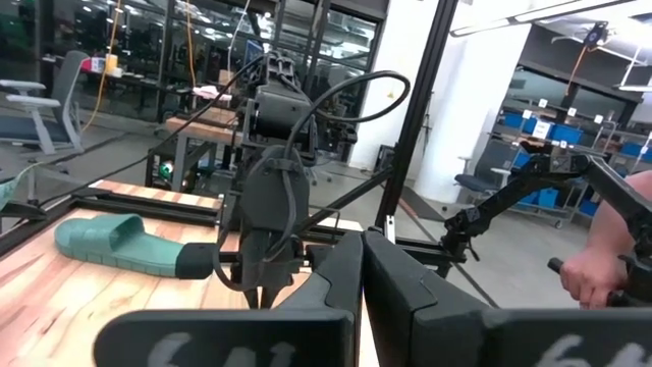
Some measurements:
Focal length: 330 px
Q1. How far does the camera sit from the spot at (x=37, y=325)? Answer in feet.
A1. 1.4 feet

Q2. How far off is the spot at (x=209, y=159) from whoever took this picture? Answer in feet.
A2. 10.2 feet

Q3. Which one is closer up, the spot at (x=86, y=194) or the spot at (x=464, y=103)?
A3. The spot at (x=86, y=194)

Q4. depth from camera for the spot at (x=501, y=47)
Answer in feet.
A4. 14.1 feet

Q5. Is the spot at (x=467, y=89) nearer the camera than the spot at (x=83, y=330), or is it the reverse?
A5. The spot at (x=83, y=330)

